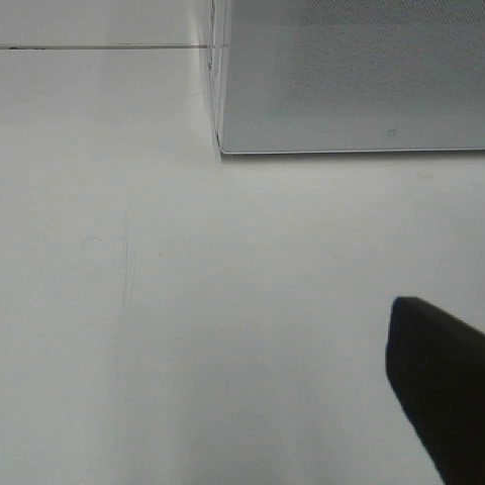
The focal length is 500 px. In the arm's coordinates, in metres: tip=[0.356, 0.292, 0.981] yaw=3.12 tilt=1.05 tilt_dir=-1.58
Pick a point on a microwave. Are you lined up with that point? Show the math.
Microwave: at (308, 75)
Where the gripper would land, going straight down: below the image
Offset right in the image ≈ 0.112 m
Offset up in the image ≈ 0.341 m
Image right, in the arm's axes = (cos(yaw), sin(yaw)) = (cos(3.12), sin(3.12)) = (-1.000, 0.022)
Image up, in the arm's axes = (-sin(yaw), cos(yaw)) = (-0.022, -1.000)
Move = offset right * image right + offset up * image up = 0.112 * (-1.000, 0.022) + 0.341 * (-0.022, -1.000) = (-0.120, -0.339) m
Target = tip + move = (0.356, 0.292) + (-0.120, -0.339) = (0.236, -0.047) m
Distance to move = sqrt((-0.120)^2 + (-0.339)^2) = 0.360 m
Lined up (within 0.02 m)? 0.360 >= 0.02, so no
